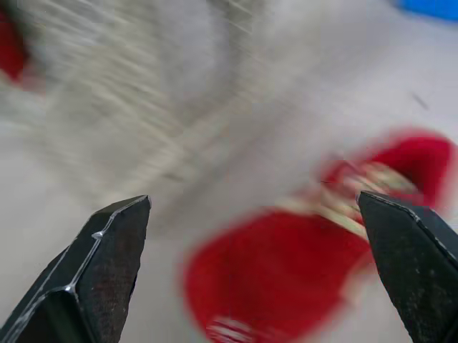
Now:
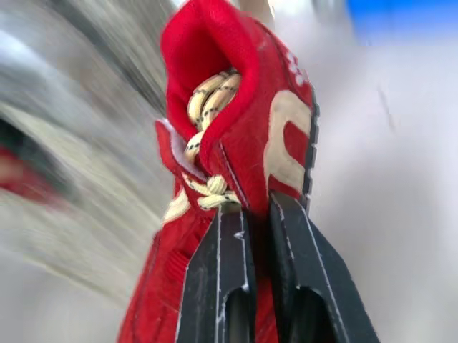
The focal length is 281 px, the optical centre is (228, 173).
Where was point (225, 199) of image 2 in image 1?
moved
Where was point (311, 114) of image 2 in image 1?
moved
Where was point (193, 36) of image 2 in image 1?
moved
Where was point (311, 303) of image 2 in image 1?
on the gripper
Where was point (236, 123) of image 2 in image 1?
moved
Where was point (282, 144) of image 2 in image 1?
moved
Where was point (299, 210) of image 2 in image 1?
on the gripper
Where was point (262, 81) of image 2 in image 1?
moved
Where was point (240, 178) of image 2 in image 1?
moved
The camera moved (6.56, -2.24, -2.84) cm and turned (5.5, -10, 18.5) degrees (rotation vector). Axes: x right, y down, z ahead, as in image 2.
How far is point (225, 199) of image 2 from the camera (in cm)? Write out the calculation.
In image 1: it moved, so can't triangulate
Estimated depth ≈ 8.5 cm
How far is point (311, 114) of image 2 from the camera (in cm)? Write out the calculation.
In image 1: it moved, so can't triangulate
Estimated depth ≈ 11.9 cm
